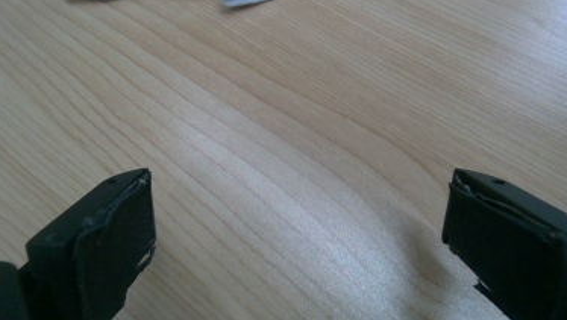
How far apart are the spot at 125,182 and the spot at 293,93 in real space, point to point? Give it in millimetres. Tell me briefly.
=> 88 millimeters or so.
Are the camera and the spot at 360,298 separated by more than 200 millimeters? (yes/no)
=> no
The spot at 158,34 — depth? Give it in millimetres. Tell me briefly.
=> Approximately 170 millimeters.
The spot at 203,75 — depth? Give it in millimetres. Tell me briefly.
=> It's 155 millimeters away.
How far is the spot at 250,304 from me, looking through this camera? Give it in millimetres. Tell me briefly.
=> Somewhere near 107 millimeters.
How much distance separates the camera from the spot at 125,182? Give it in millimetres. Tell me briefly.
=> 78 millimeters from the camera.
